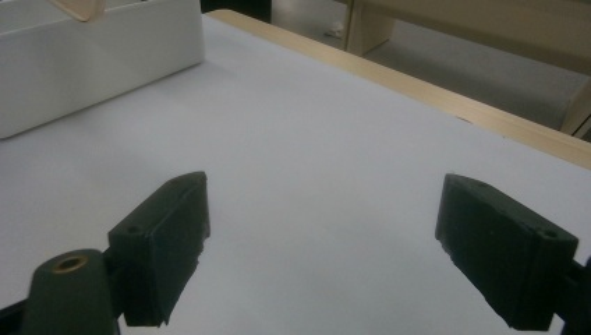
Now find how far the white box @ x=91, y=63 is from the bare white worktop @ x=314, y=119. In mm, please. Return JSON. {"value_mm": 247}
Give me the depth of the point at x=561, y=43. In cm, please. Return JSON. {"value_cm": 121.3}
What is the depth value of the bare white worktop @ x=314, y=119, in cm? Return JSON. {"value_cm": 34.8}
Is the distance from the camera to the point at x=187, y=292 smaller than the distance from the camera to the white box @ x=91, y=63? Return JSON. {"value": true}
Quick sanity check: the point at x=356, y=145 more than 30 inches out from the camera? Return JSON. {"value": false}
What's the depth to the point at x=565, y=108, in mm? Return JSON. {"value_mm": 1636}
